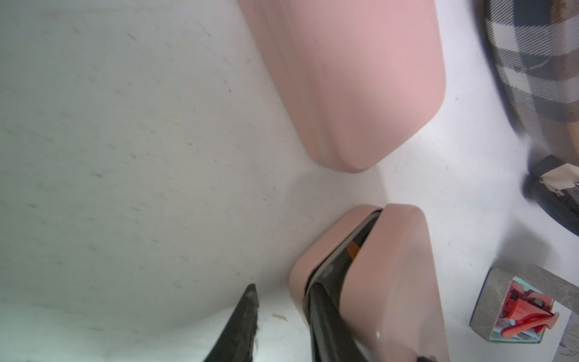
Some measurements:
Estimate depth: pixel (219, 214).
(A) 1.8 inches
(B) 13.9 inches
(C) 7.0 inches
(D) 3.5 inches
D
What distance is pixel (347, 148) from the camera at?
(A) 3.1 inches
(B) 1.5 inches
A
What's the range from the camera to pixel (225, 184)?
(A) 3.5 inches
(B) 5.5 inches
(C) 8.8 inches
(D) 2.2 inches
A
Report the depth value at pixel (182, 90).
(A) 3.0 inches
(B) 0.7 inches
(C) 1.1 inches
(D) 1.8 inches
A
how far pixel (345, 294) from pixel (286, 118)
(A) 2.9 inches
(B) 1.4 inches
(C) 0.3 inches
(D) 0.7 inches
A
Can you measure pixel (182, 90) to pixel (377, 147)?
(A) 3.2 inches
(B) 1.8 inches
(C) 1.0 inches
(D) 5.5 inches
A
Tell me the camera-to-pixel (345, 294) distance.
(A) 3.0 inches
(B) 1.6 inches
A
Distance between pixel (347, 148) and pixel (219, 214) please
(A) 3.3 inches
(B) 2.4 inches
B
